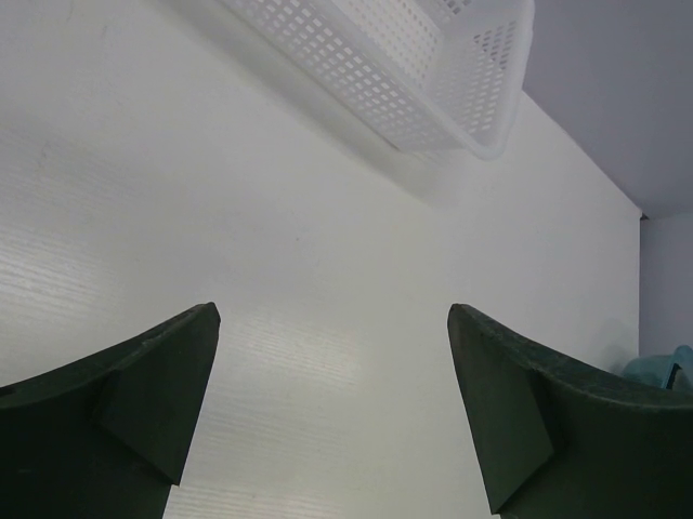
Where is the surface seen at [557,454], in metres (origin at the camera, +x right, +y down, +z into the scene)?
(0.037, 0.034, 0.074)

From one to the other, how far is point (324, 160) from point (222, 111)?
0.101 metres

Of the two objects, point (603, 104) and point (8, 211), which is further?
point (603, 104)

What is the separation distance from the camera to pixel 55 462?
6.9 cm

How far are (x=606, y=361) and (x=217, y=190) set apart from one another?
2.165ft

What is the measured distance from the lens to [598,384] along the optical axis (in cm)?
7.6

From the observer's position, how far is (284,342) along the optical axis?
0.350 meters

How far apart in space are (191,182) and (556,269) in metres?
0.524

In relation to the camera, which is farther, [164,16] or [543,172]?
[543,172]

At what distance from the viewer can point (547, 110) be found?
669 mm

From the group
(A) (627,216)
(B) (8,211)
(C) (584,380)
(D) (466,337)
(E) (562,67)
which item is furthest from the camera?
(A) (627,216)

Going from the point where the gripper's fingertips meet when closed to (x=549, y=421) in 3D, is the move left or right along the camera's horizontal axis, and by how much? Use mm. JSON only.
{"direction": "right", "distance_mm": 43}

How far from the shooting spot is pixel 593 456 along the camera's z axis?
0.063m

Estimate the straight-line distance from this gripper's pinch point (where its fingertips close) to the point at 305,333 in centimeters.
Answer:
21.9

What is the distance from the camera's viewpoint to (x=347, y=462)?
0.370m

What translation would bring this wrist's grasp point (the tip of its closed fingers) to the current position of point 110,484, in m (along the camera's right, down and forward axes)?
(-0.042, 0.028, -0.065)

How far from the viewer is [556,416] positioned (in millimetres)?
75

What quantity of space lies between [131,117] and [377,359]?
0.287 meters

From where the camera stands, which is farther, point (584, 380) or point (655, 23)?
point (655, 23)

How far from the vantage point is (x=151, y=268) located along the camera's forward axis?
29.7 centimetres

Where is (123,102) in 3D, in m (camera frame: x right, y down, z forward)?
(-0.161, -0.117, 0.300)

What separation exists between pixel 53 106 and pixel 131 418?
27.1cm

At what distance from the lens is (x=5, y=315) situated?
0.810ft

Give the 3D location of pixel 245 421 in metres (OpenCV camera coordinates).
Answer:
(-0.080, 0.119, 0.322)

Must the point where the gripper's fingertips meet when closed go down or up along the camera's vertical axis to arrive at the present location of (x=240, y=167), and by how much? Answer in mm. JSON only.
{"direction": "up", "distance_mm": 97}

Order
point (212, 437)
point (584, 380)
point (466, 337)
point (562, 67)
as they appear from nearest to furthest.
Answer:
point (584, 380), point (466, 337), point (212, 437), point (562, 67)

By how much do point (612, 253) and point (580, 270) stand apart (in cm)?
13.1
